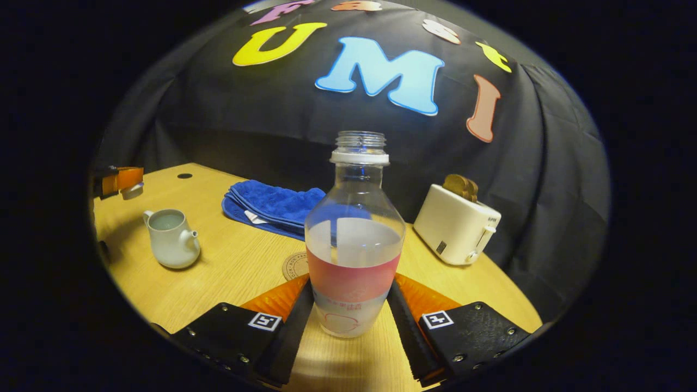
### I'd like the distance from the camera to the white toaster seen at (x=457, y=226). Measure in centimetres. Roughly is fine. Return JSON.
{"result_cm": 30}

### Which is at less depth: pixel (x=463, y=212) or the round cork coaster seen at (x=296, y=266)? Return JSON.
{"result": "round cork coaster seen at (x=296, y=266)"}

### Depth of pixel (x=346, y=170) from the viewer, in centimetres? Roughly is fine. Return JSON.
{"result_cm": 8}

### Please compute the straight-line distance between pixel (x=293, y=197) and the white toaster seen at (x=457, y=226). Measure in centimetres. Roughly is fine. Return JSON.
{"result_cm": 35}

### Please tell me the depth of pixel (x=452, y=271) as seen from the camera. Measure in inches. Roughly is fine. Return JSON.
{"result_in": 11}

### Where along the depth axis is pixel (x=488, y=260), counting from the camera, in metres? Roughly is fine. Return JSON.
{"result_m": 0.36}

